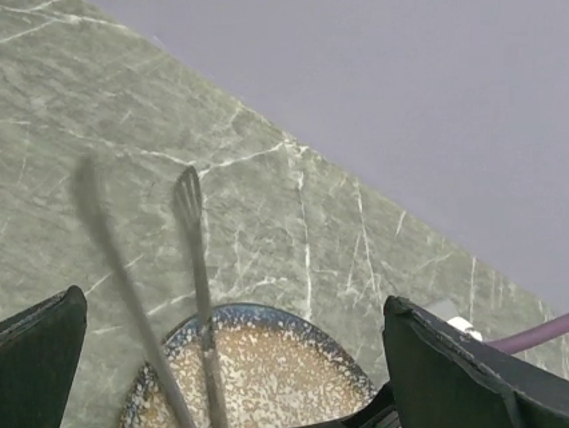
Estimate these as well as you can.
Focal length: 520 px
So how far away from us is point (446, 110) in this picture?
a: 38.9 centimetres b: 65.7 centimetres c: 111.1 centimetres d: 187.8 centimetres
b
So how far away from us is point (66, 15) in this picture?
a: 26.8 centimetres b: 54.9 centimetres
b
So how far away from us is point (355, 117) in this picture?
a: 133.2 centimetres b: 67.2 centimetres
b
So how far away from us is point (438, 379) in this picture?
a: 7.3 centimetres b: 10.5 centimetres
b
So how far away from us is point (449, 155) in this picture?
a: 70.1 centimetres b: 33.0 centimetres
a
So how far away from us is point (166, 6) in this picture?
a: 30.4 centimetres b: 59.2 centimetres
b
